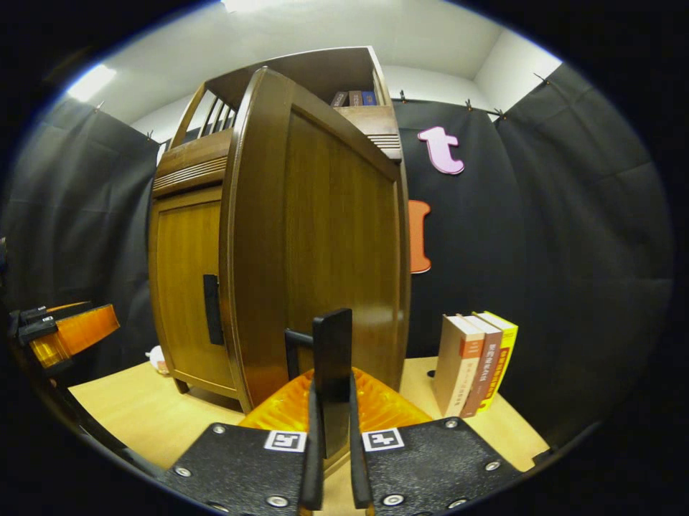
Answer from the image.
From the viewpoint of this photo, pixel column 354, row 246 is 9.3 in away.
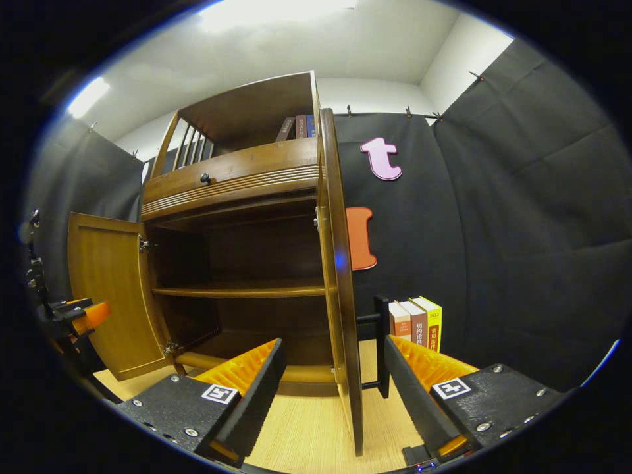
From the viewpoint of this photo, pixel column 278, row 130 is 35.8 in away.
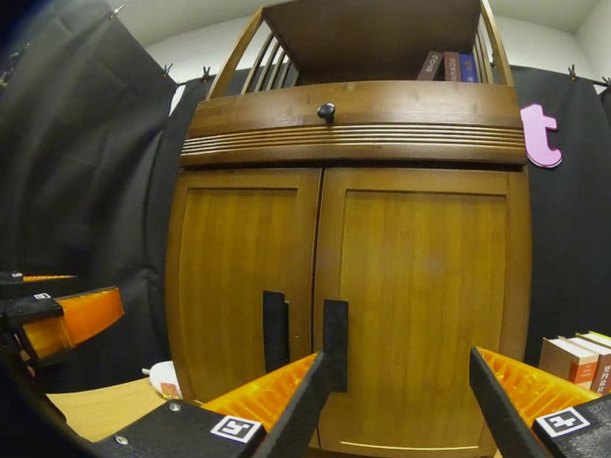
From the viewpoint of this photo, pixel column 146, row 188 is 48.4 in away.
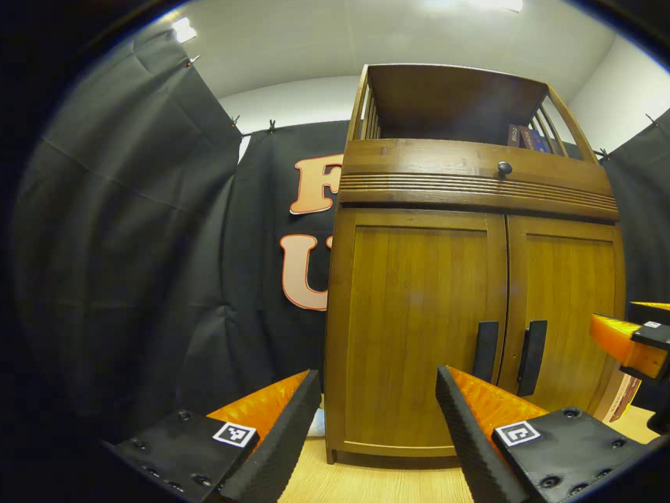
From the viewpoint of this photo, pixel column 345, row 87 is 50.3 in away.
